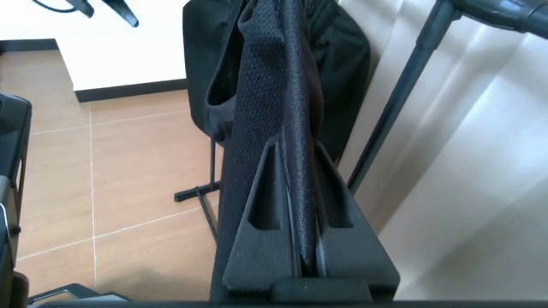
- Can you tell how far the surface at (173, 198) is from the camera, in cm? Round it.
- 140 centimeters
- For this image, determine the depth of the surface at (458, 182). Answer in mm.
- 437 millimeters
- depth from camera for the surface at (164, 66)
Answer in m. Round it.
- 1.98 meters
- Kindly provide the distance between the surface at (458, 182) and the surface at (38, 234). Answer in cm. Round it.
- 150 centimeters
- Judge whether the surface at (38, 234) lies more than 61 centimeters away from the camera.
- Yes
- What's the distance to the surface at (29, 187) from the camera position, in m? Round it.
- 1.29 meters
